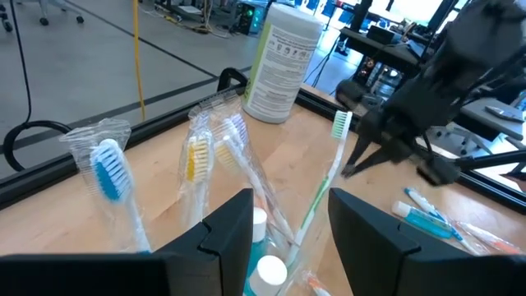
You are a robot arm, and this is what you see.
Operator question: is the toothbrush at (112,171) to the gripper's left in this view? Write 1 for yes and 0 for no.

1

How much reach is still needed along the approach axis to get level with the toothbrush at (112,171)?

I'd say 1.8 centimeters.

